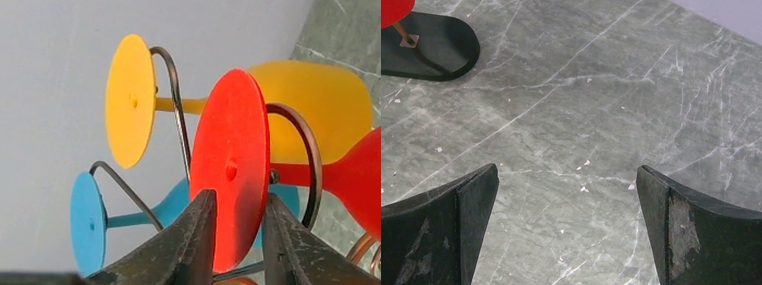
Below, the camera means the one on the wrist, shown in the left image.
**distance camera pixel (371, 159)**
About 0.158 metres.

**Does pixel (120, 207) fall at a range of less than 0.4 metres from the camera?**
No.

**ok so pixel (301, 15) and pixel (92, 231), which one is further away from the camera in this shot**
Pixel (301, 15).

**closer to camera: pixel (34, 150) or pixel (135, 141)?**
Pixel (135, 141).

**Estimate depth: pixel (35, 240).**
About 0.631 metres.

